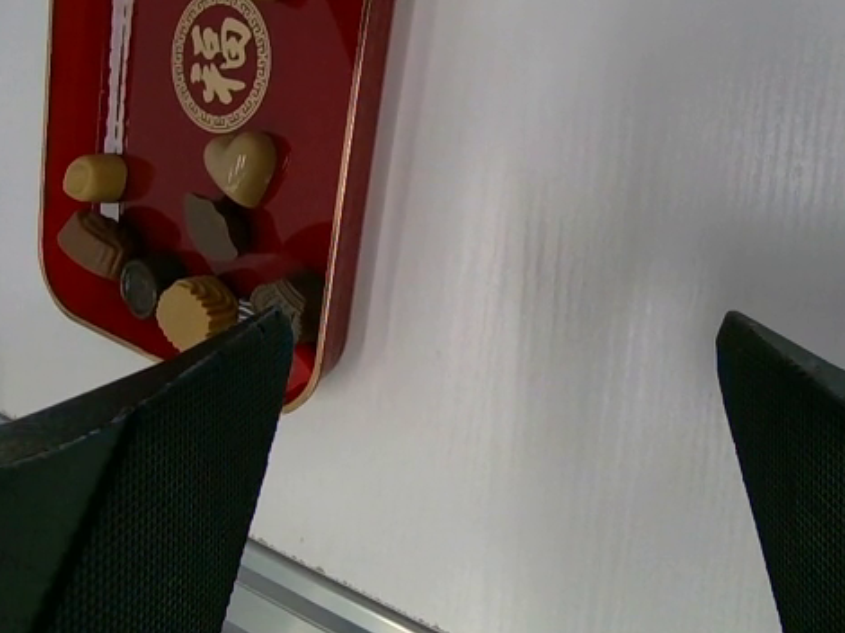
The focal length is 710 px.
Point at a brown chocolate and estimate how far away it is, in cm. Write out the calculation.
Position in the image: (90, 240)
Opposite edges: (81, 266), (109, 220)
Size in pixels = √((109 - 81)² + (266 - 220)²) = 54 px
Actual size ≈ 2.2 cm
Depth = focal length × actual size / size in pixels = 710 × 2.2 / 54 = 28.9 cm
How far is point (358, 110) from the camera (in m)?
0.233
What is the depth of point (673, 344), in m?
0.200
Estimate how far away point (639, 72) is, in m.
0.197
